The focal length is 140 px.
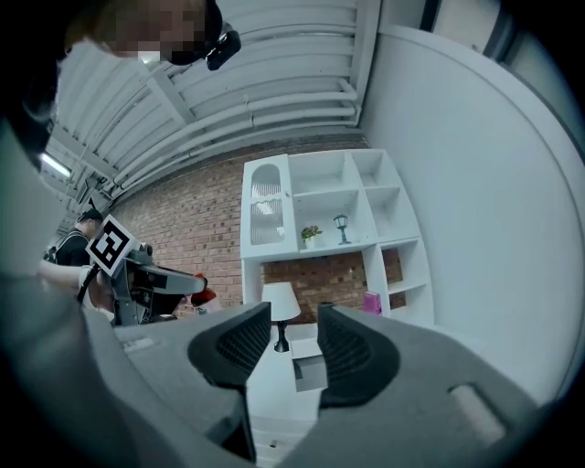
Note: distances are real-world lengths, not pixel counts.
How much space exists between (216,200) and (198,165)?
0.697m

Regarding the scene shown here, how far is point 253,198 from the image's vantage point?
2.558ft

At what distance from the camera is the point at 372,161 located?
2.952 ft

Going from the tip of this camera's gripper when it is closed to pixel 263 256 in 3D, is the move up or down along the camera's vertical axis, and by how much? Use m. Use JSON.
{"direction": "down", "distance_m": 0.064}

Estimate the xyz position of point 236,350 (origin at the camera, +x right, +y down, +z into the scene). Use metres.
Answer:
(-0.033, 0.067, 0.061)

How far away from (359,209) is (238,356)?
0.868 meters

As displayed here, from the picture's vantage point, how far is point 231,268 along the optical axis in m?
1.007

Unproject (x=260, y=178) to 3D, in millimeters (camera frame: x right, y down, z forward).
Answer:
(-211, -346, 825)

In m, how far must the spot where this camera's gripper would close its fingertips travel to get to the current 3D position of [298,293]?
0.885

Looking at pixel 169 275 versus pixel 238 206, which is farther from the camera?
pixel 238 206

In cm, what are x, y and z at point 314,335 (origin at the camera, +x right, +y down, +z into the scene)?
(12.6, 63.4, 73.7)

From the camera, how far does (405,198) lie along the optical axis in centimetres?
69.9

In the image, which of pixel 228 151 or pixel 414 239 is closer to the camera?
pixel 414 239

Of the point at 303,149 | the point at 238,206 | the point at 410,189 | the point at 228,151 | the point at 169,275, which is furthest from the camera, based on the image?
the point at 228,151

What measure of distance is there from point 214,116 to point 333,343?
1.666 m

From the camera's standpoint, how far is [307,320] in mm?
854

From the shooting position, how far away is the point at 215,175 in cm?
130.9

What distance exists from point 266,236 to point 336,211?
0.555 metres

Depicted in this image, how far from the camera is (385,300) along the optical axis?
581mm

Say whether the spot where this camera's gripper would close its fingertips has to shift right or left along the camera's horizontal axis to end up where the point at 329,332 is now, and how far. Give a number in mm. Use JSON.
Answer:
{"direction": "right", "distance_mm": 32}

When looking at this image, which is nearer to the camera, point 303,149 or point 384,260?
point 384,260

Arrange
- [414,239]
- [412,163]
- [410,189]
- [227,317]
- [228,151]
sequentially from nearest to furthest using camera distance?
[227,317] < [414,239] < [412,163] < [410,189] < [228,151]

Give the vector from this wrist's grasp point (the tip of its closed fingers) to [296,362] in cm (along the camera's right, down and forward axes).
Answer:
(1.5, 45.1, 31.8)

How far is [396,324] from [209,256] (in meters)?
1.261

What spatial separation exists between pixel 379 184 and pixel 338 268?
2.359ft

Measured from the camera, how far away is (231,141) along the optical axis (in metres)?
1.248

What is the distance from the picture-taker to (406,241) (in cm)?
63.2
